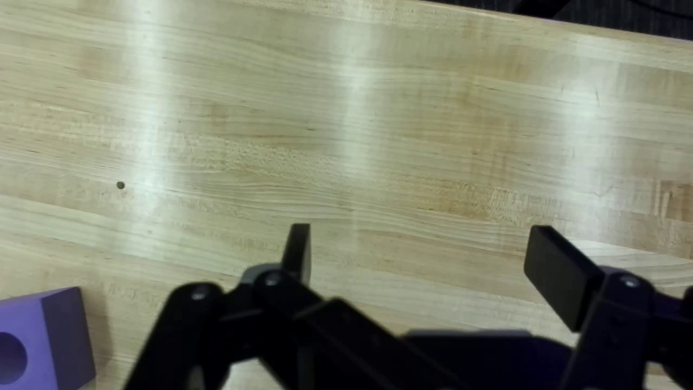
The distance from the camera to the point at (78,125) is 31.8 centimetres.
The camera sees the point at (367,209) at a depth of 30.6 centimetres.
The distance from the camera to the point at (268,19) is 30.6 centimetres.
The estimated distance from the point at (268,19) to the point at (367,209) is 16.5 centimetres.
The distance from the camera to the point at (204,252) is 31.7 centimetres.
